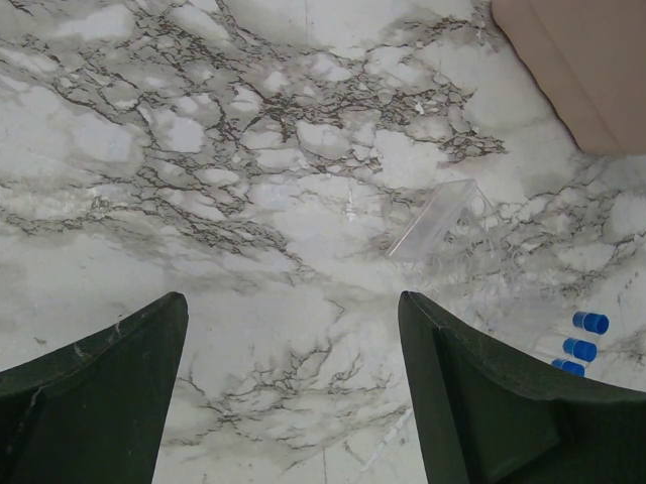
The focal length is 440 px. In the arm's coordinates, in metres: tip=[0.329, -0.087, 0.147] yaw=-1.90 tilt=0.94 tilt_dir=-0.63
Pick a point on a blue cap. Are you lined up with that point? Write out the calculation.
Blue cap: at (593, 322)
Spot straight below the gripper: (218, 279)
Error right in the picture ≈ 0.225 m
Error up in the picture ≈ -0.028 m
Picture right, in the arm's axes = (cos(yaw), sin(yaw)) = (cos(-1.90), sin(-1.90)) = (-0.323, -0.946)
Picture up, in the arm's axes = (-sin(yaw), cos(yaw)) = (0.946, -0.323)
Move = error right · picture right + error up · picture up = 0.225 · (-0.323, -0.946) + (-0.028) · (0.946, -0.323) = (-0.099, -0.204) m
Goal = tip + move = (0.329, -0.087) + (-0.099, -0.204) = (0.230, -0.291) m
Length of the move = √((-0.099)² + (-0.204)²) = 0.227 m
Lined up (within 0.02 m)? 0.227 ≥ 0.02, so no
